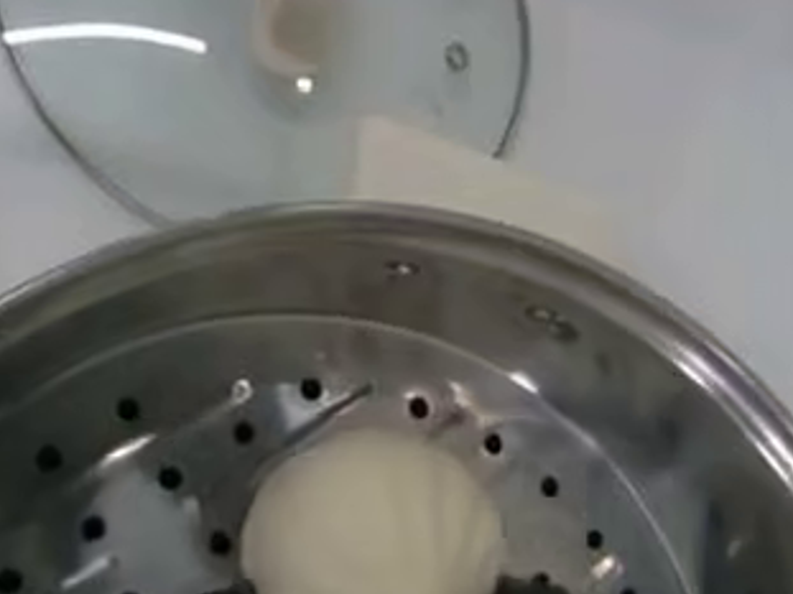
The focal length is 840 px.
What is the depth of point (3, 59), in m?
0.392
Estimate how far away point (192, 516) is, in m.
0.236
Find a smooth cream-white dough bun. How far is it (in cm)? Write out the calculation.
Pixel: (373, 544)
Edge pixels: (243, 555), (503, 555)
Apparent size = 503 - 243 = 260 px
Physical size ≈ 7.4 cm
Distance from the camera = focal length * physical size / apparent size = 840 * 7.4 / 260 = 23.9 cm
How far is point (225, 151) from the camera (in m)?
0.413
